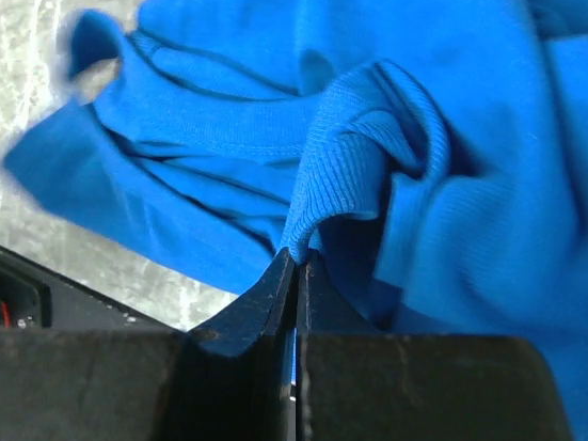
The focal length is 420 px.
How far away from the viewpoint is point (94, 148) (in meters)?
0.257

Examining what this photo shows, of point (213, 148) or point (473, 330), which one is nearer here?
point (473, 330)

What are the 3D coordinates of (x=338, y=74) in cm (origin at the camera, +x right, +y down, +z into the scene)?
(1.7, -5.6, 15.7)

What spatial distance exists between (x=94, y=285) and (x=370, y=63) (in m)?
0.296

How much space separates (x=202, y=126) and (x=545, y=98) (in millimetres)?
144

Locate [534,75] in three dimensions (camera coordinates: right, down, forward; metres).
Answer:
(0.055, -0.033, 0.092)

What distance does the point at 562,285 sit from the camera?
0.100 m

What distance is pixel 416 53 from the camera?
0.127 meters

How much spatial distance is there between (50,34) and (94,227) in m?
0.164

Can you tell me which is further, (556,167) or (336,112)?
(336,112)

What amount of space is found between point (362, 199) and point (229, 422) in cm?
7.5

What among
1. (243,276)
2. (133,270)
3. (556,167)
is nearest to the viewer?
(556,167)

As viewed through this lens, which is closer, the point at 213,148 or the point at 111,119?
the point at 213,148

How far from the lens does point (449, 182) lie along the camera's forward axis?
107mm

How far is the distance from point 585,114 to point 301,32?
0.349 ft

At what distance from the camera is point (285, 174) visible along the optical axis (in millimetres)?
194

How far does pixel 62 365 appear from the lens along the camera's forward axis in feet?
0.110

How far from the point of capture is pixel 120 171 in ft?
0.782

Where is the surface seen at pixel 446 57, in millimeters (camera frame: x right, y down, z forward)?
(44, -47, 116)

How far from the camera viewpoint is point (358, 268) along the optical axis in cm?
13.3

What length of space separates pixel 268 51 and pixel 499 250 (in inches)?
5.15

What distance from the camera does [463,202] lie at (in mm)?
103

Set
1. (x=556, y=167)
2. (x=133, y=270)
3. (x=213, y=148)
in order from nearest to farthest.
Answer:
(x=556, y=167)
(x=213, y=148)
(x=133, y=270)
